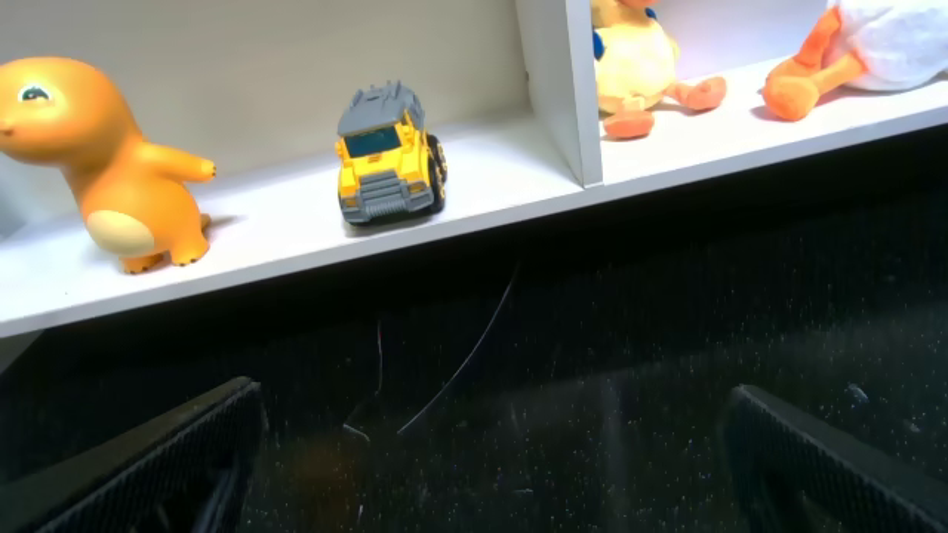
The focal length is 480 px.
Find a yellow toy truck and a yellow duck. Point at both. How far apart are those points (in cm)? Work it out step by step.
Yellow toy truck: at (393, 175), depth: about 28.0 cm
Yellow duck: at (637, 79), depth: about 33.6 cm
Difference across the image: about 18.1 cm
Depth difference = 33.6 - 28.0 = 5.6 cm
Straight-line distance = sqrt(difference across the image^2 + depth difference^2) = sqrt(18.1^2 + 5.6^2) = 18.9 cm
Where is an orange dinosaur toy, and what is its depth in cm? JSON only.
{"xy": [70, 131], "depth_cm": 26.5}
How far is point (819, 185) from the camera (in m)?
0.410
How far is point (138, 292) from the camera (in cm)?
31.4
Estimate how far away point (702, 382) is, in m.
0.271
